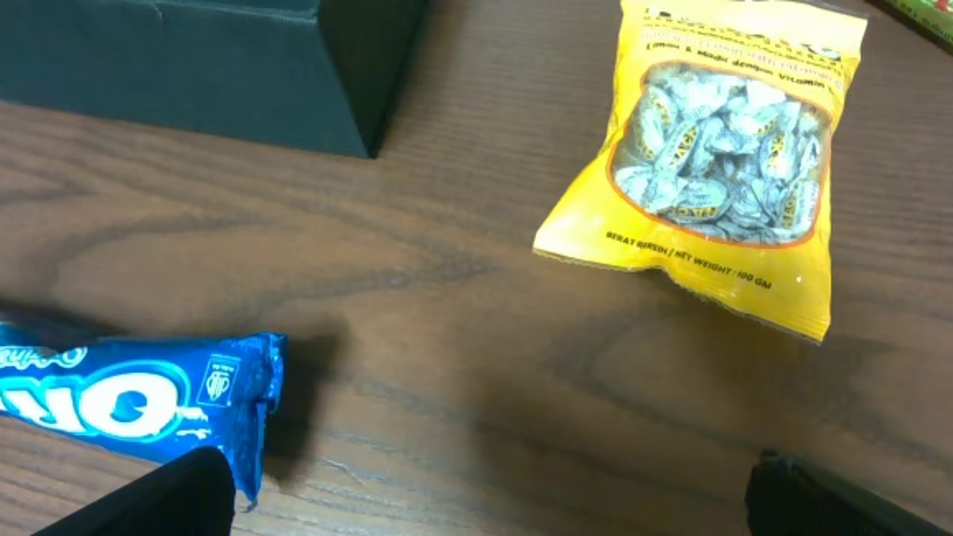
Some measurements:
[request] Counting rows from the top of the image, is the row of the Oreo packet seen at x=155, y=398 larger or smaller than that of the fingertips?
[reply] The row number is smaller for the Oreo packet seen at x=155, y=398.
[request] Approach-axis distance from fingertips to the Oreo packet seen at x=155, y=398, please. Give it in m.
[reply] Approximately 0.067 m.
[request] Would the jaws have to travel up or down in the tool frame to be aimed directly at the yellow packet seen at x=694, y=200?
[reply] Shift up.
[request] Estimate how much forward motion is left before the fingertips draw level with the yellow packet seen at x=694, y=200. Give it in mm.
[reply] The yellow packet seen at x=694, y=200 is 125 mm ahead.
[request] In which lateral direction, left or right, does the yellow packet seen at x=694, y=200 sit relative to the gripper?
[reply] Right, judging by the image.
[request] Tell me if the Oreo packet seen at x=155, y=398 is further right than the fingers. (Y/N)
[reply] N
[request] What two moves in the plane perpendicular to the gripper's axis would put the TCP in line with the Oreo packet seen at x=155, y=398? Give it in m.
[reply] Move 0.105 m left and 0.029 m down.
